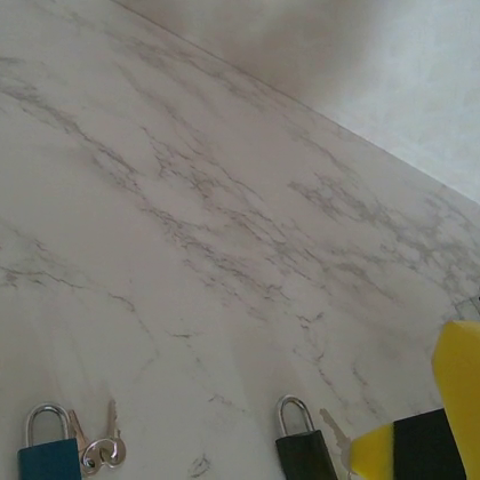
If one arm comes in from the left edge of the photo and another from the right, which arm is farther from the blue padlock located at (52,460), left or right?
=> right
Viewing this photo upside down, on which side of the blue padlock does the dark lock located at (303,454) appear: left or right?
=> left
